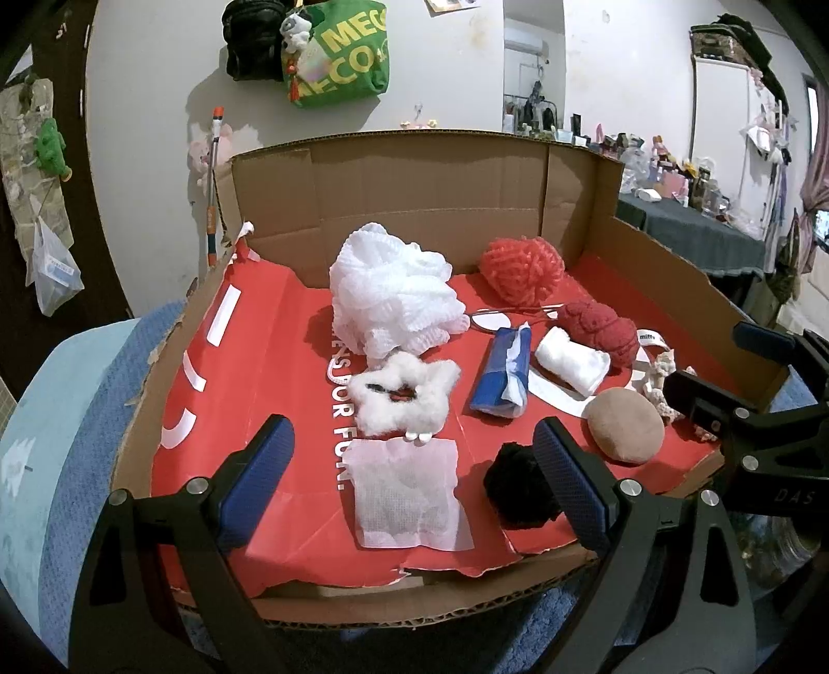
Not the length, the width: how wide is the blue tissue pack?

Something like 27mm.

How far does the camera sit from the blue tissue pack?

It's 169mm away.

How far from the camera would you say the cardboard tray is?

That's 252mm.

